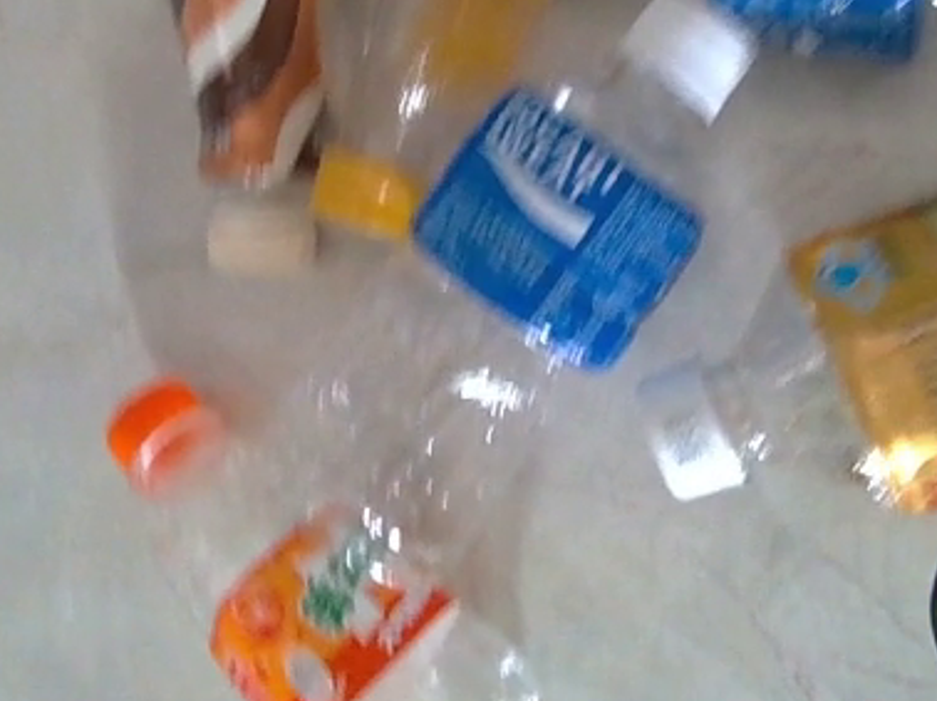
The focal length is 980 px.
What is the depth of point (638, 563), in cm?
26.5
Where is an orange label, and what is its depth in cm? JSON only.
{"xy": [318, 618], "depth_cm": 23.8}
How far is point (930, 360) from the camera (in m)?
0.19
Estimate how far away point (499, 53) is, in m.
0.27
